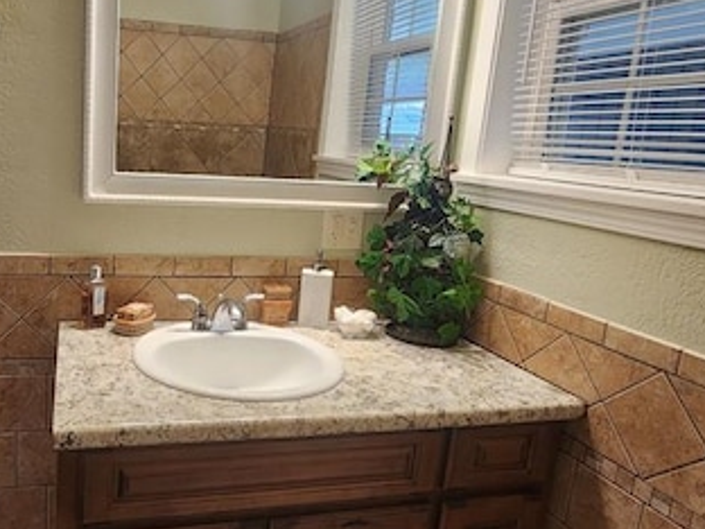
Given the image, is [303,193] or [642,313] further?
[303,193]

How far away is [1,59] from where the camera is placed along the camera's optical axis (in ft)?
4.26

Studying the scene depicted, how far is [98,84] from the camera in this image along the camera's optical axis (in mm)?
1400

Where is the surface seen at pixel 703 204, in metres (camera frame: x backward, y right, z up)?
(-1.20, 0.58, 0.10)

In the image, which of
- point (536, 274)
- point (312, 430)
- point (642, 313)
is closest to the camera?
point (312, 430)

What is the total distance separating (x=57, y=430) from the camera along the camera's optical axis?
3.11ft

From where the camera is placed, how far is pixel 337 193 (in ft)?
5.76

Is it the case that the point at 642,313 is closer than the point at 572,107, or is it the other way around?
the point at 642,313

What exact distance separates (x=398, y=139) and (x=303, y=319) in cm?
59

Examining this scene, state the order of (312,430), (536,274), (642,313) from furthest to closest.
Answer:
(536,274)
(642,313)
(312,430)

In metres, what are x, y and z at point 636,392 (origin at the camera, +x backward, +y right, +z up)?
(-1.34, 0.53, -0.25)

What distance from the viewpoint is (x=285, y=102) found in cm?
164

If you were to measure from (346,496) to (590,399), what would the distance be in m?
0.56

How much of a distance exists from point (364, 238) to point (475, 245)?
29 cm

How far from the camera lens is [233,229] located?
5.36 feet

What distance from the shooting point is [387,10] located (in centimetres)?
175

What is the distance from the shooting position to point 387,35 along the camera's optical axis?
176cm

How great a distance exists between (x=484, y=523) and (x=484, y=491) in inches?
2.9

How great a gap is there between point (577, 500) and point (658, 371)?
1.16ft

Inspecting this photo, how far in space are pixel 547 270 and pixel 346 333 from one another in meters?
0.50

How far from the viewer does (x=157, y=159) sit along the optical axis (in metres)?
1.51

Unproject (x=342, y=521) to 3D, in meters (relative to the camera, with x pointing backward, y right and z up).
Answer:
(-1.26, -0.03, -0.51)

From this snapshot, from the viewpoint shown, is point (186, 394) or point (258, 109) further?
point (258, 109)
